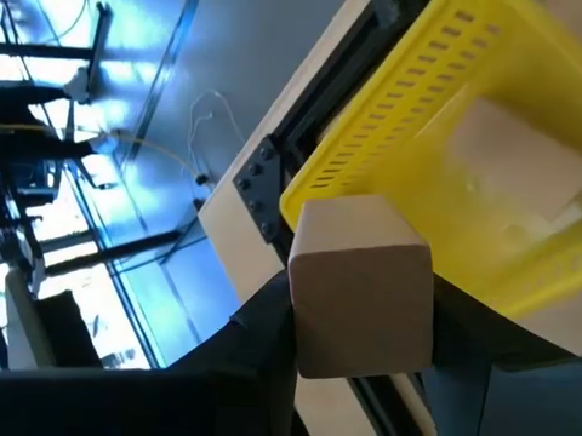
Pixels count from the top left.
**distance camera the tan wooden block seen at [360, 285]**
8 centimeters.

**What depth would a depth sensor at the camera report for the point at [444, 268]?**
22 centimeters.

**If I drew a straight line from the tan wooden block seen at [360, 285] to the point at [197, 124], how long would it be?**
195 centimeters.

**how far between the point at [203, 172] and the point at [124, 107]**
93 centimeters.

**Q: distance between the point at [123, 142] and the point at [444, 268]?**
274 centimeters.

